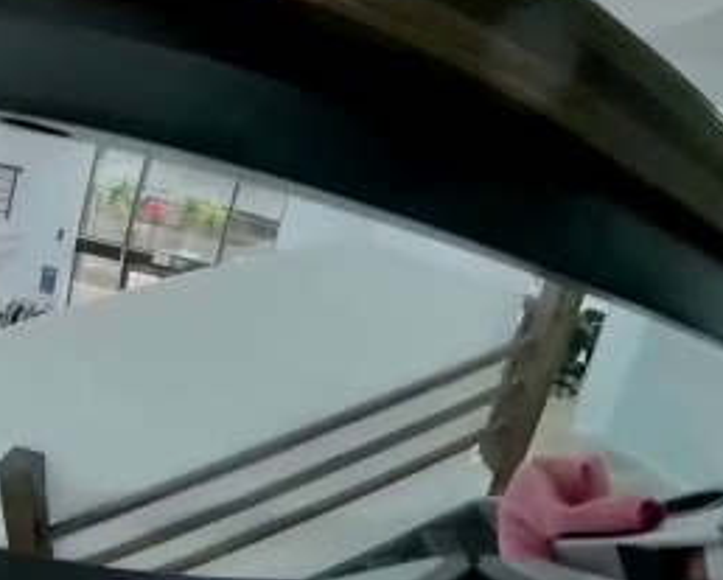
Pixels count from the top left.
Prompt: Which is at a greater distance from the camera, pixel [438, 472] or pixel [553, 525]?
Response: pixel [438, 472]

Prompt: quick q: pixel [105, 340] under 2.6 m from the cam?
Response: yes

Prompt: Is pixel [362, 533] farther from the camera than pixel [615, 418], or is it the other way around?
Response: pixel [615, 418]

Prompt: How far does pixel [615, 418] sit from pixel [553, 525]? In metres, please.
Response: around 3.56 m

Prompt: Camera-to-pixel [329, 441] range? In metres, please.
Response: around 1.55 m

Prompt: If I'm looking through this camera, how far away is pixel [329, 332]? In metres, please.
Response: around 1.53 m

